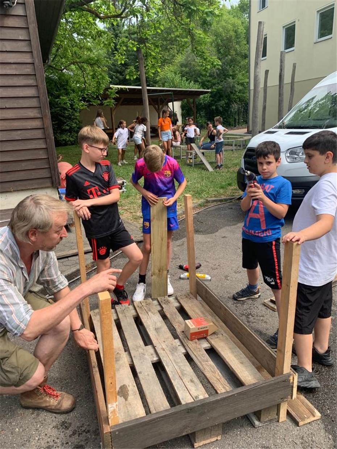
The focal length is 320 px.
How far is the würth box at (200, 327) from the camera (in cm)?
253.3
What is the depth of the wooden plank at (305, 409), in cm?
203.5
